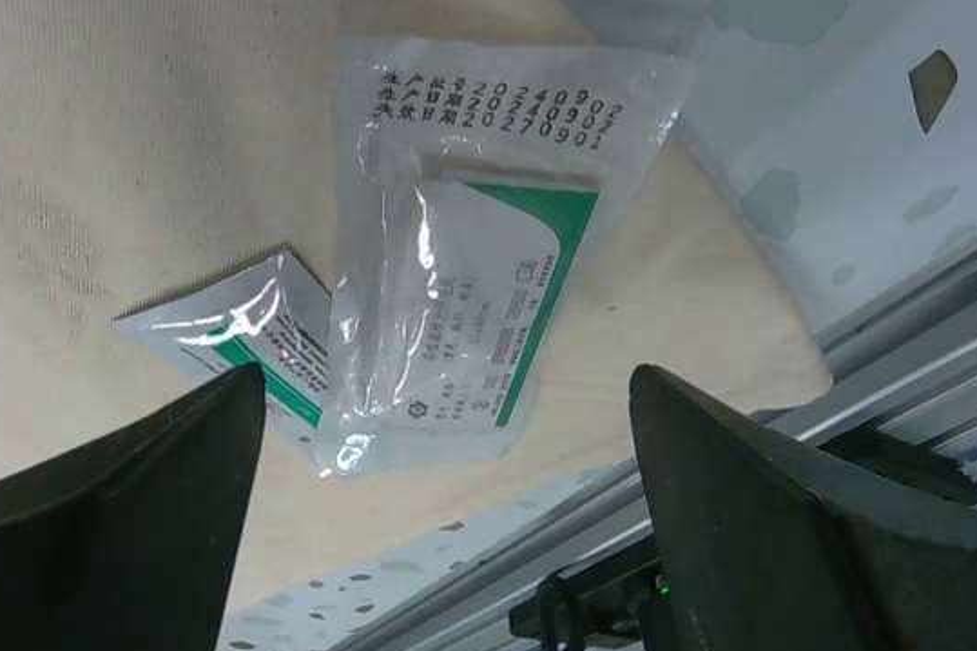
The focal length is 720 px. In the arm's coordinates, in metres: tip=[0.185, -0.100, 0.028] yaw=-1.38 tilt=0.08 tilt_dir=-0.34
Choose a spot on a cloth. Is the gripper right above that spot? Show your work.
Cloth: pixel (98, 33)
Where the gripper would land: (443, 311)
Offset right in the picture ≈ -0.053 m
Offset up in the picture ≈ 0.069 m
Picture right, in the arm's axes = (cos(yaw), sin(yaw)) = (cos(-1.38), sin(-1.38)) = (0.190, -0.982)
Picture up, in the arm's axes = (-sin(yaw), cos(yaw)) = (0.982, 0.190)
Move = offset right · picture right + offset up · picture up = -0.053 · (0.190, -0.982) + 0.069 · (0.982, 0.190) = (0.058, 0.065) m
Goal = tip + move = (0.185, -0.100) + (0.058, 0.065) = (0.243, -0.035) m
Distance to move = √(0.058² + 0.065²) = 0.087 m
Lined up (within 0.02 m)? 0.087 ≥ 0.02, so no
